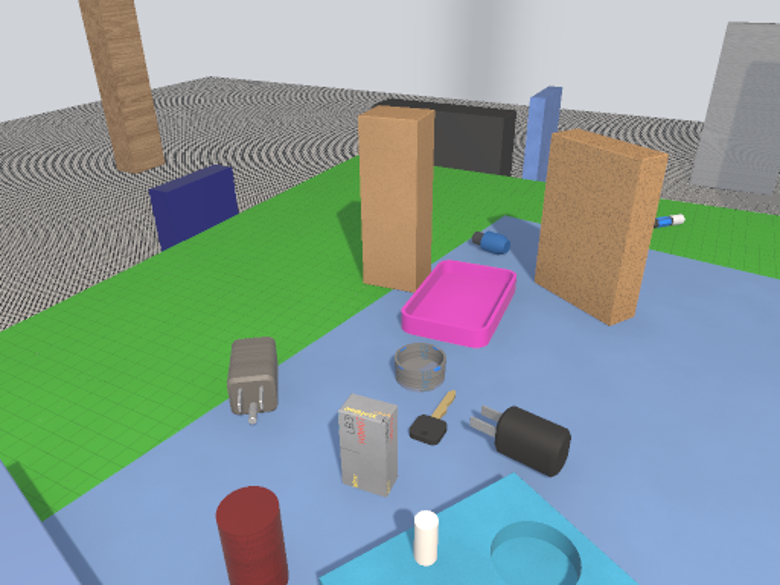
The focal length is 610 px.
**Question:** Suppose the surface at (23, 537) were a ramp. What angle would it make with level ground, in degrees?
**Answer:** 0°

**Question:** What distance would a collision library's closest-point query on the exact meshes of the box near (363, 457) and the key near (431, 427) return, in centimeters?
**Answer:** 3 cm

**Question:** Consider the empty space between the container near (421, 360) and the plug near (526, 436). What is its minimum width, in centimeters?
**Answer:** 4 cm

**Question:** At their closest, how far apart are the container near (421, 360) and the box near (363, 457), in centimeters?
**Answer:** 7 cm

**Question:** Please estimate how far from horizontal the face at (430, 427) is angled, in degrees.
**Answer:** 2°

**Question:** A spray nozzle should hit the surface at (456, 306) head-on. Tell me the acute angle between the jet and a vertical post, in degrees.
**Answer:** 0°

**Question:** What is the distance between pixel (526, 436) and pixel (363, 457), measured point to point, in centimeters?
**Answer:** 9 cm

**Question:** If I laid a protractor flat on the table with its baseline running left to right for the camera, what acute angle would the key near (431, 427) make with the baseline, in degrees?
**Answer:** 62°

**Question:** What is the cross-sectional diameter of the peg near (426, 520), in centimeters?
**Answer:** 1 cm

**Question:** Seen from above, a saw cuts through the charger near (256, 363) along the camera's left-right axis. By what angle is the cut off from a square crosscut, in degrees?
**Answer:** 8°

